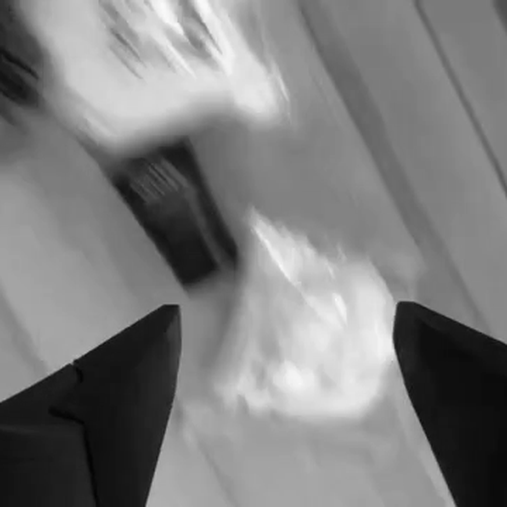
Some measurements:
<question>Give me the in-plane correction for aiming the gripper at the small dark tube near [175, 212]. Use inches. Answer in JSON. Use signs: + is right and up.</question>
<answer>{"right_in": -1.7, "up_in": 0.2}</answer>
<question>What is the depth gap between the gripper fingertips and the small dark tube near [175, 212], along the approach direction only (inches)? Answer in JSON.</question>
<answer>{"value_in": 3.3}</answer>
